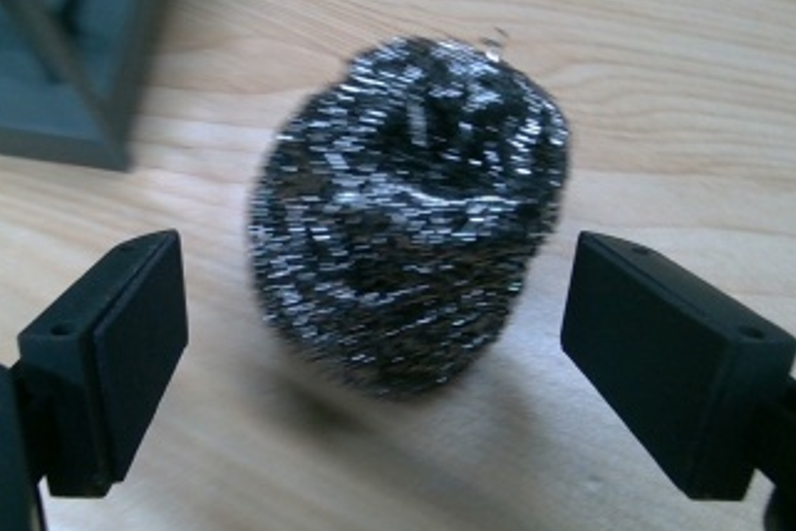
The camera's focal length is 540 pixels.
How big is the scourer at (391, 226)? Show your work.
Physical span ≈ 6.3 cm
Edges: (322, 363), (483, 49)
Apparent span = √((483 - 322)² + (363 - 49)²) = 353 px
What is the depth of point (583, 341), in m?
0.091
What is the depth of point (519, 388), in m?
0.118
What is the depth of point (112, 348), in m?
0.068
